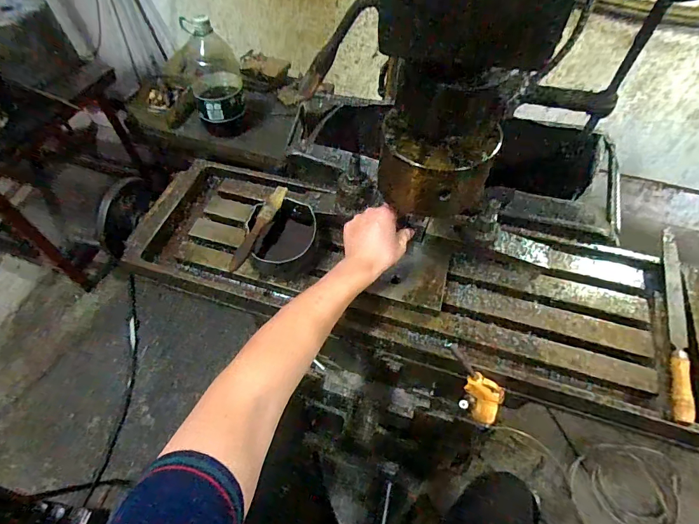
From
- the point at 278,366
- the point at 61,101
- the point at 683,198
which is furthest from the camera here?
the point at 683,198

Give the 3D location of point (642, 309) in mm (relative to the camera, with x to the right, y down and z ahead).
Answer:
(375, 63, 527)

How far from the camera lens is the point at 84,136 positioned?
53.57 inches

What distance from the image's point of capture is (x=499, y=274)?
548mm

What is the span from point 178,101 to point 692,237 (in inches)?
89.56

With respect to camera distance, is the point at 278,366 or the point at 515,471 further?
the point at 515,471

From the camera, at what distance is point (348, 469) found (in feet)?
1.948

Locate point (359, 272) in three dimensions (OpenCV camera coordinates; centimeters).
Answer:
(0.9, 1.3, 43.9)

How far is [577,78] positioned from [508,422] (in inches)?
46.75

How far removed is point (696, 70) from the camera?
132.5cm

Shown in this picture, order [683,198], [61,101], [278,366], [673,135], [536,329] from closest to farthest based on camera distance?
1. [278,366]
2. [536,329]
3. [61,101]
4. [673,135]
5. [683,198]

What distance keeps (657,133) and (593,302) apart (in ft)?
4.444

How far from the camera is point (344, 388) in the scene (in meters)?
0.634

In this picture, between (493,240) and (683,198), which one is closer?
(493,240)

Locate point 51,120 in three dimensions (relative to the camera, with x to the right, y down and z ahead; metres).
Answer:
(-0.986, -0.466, 1.172)

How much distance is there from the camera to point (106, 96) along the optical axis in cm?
131.3

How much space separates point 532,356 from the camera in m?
0.488

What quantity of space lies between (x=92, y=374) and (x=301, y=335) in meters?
1.253

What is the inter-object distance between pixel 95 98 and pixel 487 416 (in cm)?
155.3

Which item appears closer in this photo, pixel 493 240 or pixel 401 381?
pixel 493 240

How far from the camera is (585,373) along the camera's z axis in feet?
1.577

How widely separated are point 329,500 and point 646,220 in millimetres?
1840

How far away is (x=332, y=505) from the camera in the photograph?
0.568 m
